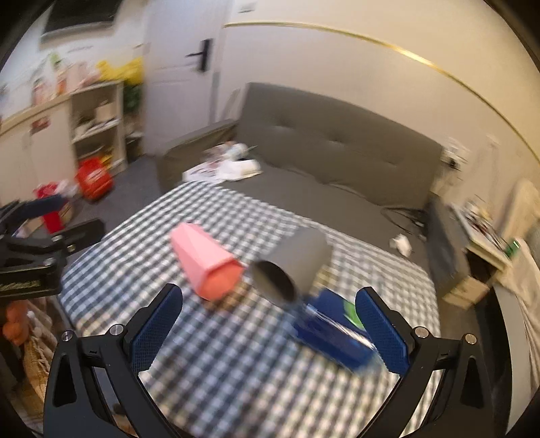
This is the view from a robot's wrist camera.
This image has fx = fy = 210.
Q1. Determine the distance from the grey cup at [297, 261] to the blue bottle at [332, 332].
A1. The distance is about 8.8 centimetres.

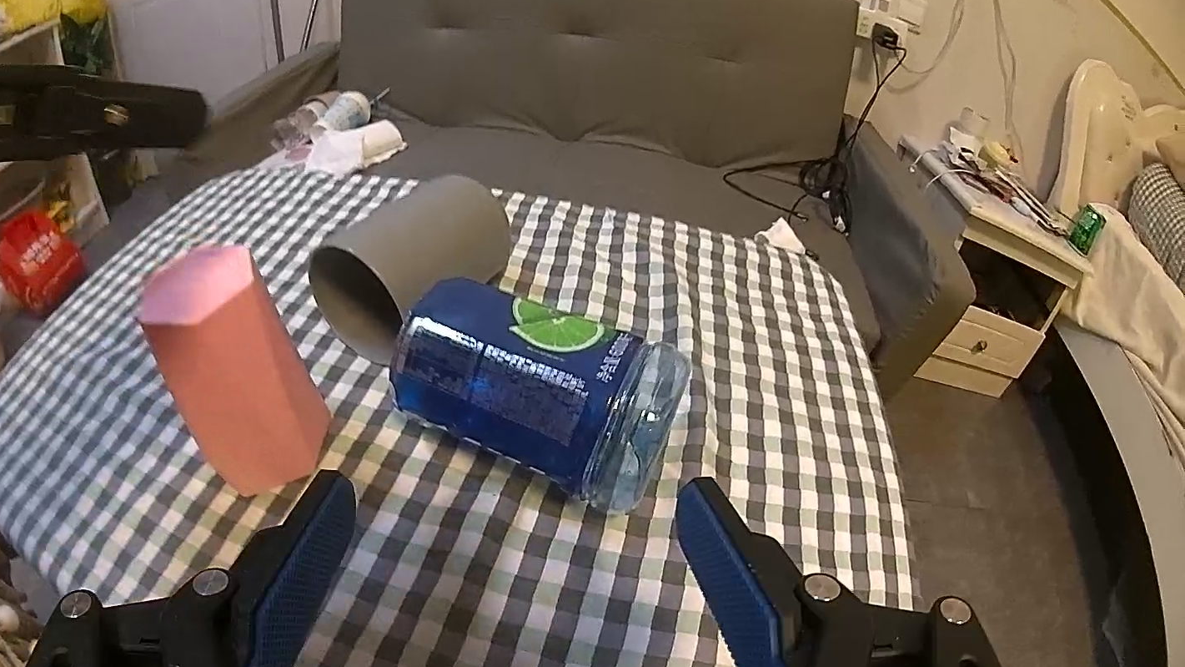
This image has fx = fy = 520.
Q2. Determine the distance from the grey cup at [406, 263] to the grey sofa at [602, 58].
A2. The distance is about 92.2 centimetres.

